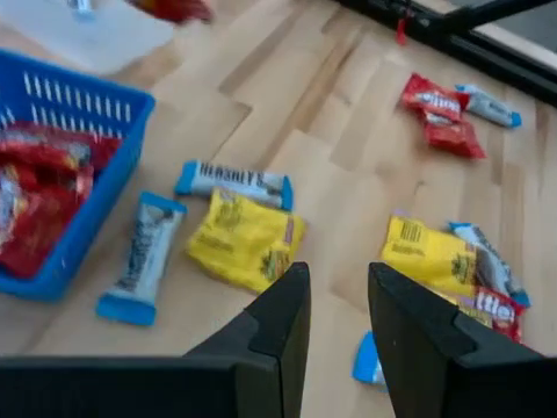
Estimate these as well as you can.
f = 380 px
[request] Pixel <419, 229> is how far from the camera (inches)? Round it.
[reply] Around 12 in
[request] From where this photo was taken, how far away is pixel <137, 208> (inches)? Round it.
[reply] Around 11 in
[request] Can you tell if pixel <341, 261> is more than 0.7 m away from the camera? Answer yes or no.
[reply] No
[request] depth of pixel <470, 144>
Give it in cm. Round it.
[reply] Around 39 cm
